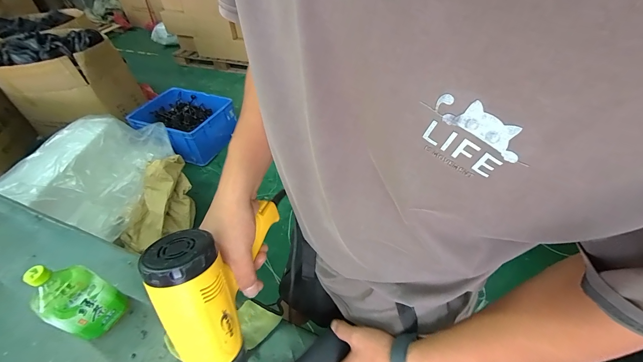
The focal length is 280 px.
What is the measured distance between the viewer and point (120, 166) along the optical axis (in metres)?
1.729

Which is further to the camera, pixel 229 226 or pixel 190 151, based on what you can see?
pixel 190 151

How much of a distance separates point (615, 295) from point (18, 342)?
0.982m

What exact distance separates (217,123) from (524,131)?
202.0 centimetres

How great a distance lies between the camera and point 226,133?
2.017 metres

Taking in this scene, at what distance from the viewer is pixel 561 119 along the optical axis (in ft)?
0.425

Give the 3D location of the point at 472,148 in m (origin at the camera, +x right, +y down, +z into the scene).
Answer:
(0.085, -0.018, 0.159)

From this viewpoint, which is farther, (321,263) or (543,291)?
(321,263)

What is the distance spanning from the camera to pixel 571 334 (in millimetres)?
264

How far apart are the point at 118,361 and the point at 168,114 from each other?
1879mm

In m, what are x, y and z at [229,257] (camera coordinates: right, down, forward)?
(-0.107, 0.089, 0.329)

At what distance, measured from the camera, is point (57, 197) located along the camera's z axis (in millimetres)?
1379

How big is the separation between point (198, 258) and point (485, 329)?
1.014ft

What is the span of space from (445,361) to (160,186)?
1431 millimetres

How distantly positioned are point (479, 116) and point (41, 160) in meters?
2.022

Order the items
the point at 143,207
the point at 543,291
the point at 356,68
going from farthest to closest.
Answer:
the point at 143,207 > the point at 543,291 > the point at 356,68

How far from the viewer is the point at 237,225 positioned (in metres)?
0.334

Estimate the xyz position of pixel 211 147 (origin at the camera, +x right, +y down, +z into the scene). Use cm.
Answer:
(-75.9, -22.7, 194.2)

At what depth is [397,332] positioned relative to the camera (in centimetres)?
40.7

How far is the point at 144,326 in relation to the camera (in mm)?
604

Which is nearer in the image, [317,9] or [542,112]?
[542,112]

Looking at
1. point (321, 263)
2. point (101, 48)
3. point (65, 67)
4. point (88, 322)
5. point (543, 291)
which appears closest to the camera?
point (543, 291)

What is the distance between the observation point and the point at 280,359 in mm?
545
